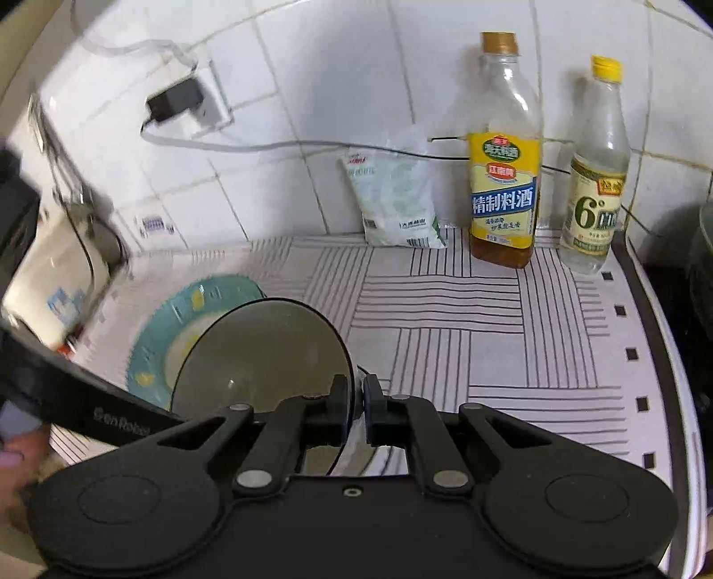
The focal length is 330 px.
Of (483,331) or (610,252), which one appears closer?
(483,331)

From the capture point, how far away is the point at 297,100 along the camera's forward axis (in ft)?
1.140

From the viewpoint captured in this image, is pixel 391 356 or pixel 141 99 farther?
pixel 141 99

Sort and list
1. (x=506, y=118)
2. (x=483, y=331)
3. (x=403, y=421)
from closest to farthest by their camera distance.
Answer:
(x=403, y=421), (x=506, y=118), (x=483, y=331)

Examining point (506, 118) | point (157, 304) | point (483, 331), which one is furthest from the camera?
point (157, 304)

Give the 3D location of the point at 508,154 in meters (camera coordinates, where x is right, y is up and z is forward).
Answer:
(0.150, 0.147, 0.268)

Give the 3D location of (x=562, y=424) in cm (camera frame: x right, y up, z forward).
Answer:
(18.2, -10.1, 23.2)

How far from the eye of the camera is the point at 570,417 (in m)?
0.233

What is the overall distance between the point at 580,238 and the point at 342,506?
1.242 ft

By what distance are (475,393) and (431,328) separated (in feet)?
0.284

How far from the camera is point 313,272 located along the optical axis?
0.441 metres

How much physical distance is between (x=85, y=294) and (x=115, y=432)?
0.658 metres

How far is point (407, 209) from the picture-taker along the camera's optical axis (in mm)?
374

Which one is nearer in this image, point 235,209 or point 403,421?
point 403,421

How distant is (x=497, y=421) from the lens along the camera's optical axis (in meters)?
0.081

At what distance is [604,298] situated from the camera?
300 mm

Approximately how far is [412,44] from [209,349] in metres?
0.353

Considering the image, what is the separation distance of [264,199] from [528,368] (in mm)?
426

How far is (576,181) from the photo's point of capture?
0.272 meters

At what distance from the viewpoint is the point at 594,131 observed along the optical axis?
0.226 metres

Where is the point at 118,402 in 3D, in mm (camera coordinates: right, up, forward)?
(-78, -31, 87)

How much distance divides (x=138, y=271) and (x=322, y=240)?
418 mm

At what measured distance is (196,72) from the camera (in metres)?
0.321
